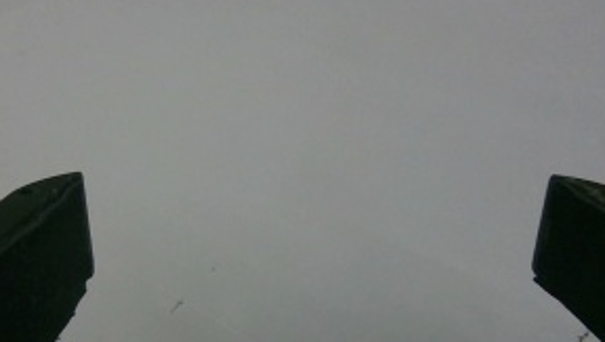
point <442, 326> depth (from camera) (cm): 16
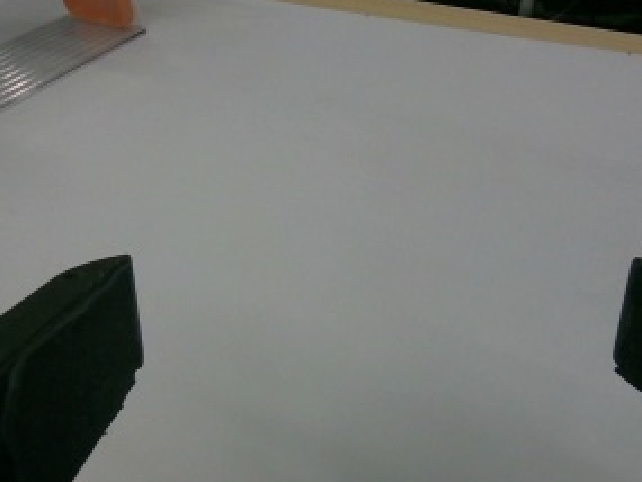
point <573, 129> depth (from camera) (cm): 28
